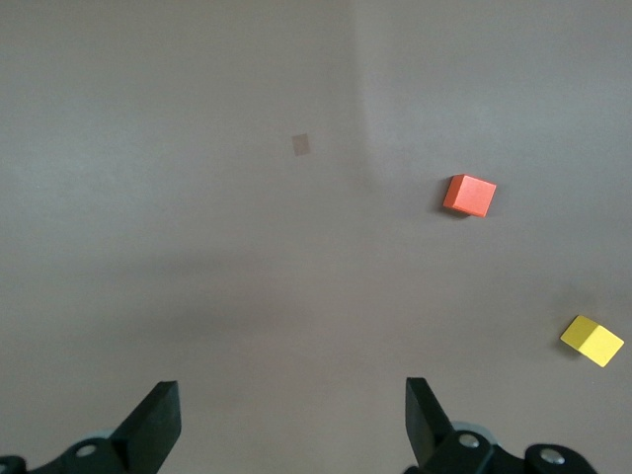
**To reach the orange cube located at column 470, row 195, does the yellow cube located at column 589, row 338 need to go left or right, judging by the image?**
left

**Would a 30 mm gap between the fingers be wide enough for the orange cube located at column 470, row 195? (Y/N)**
N

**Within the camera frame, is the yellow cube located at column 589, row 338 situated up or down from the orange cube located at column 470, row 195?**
down

